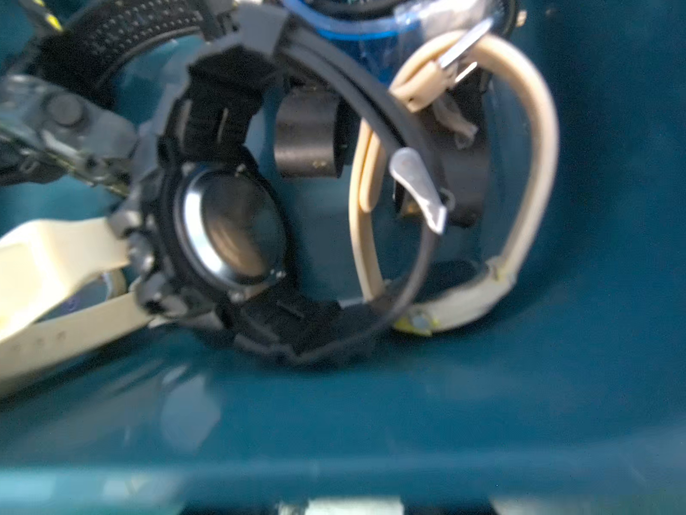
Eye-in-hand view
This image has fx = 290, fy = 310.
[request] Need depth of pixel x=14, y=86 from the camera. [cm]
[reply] It's roughly 7.0 cm from the lens.
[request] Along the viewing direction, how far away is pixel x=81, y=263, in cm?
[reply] 6.5 cm, roughly.
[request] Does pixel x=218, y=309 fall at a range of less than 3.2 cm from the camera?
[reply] No
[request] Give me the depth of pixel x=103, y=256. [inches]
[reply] Looks like 2.7 in.
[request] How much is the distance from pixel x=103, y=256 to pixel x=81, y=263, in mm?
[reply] Around 4 mm.
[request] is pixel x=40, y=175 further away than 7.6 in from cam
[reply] No
